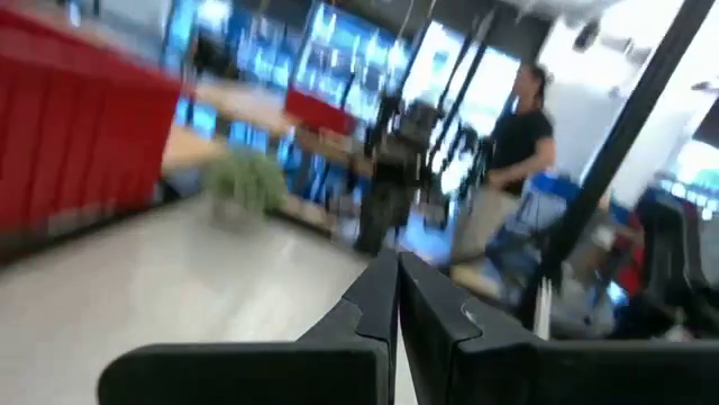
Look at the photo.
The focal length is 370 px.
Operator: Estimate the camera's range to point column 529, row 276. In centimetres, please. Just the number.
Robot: 78.3
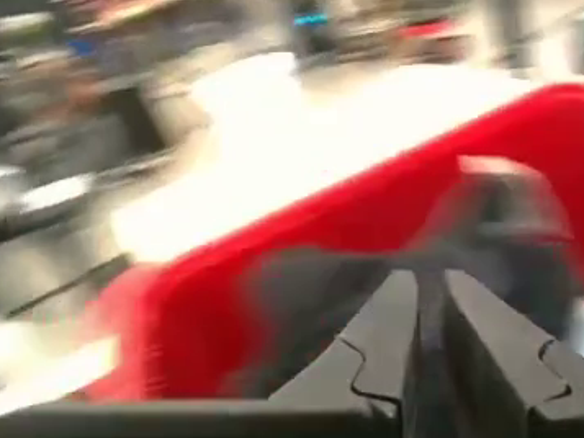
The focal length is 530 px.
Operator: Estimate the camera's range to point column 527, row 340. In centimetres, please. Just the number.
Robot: 6.9
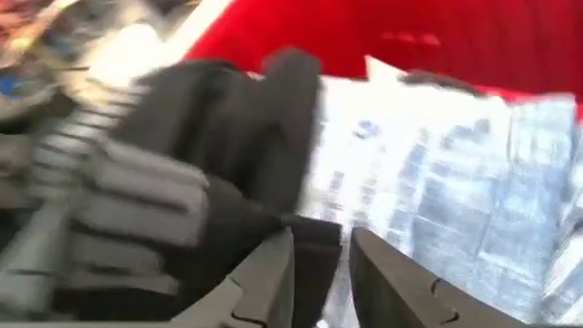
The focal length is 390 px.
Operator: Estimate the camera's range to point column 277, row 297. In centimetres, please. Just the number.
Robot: 6.9
